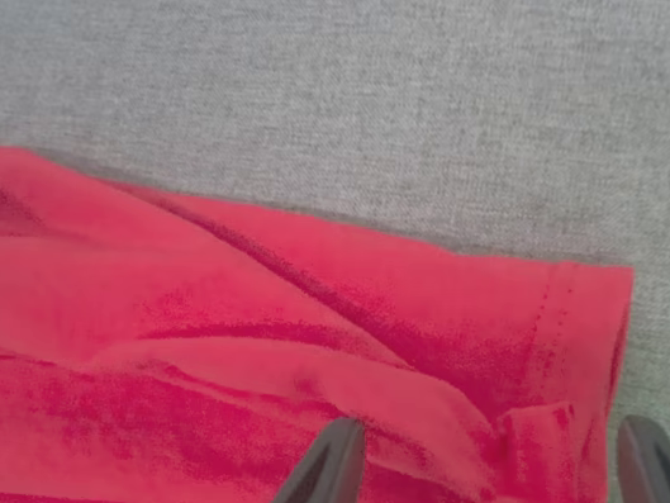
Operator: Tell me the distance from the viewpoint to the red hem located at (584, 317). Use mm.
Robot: 126
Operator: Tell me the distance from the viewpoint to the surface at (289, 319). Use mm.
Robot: 146
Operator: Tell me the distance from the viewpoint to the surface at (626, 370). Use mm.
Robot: 135
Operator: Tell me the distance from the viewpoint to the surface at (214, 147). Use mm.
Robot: 193
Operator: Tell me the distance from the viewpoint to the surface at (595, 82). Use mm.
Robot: 156
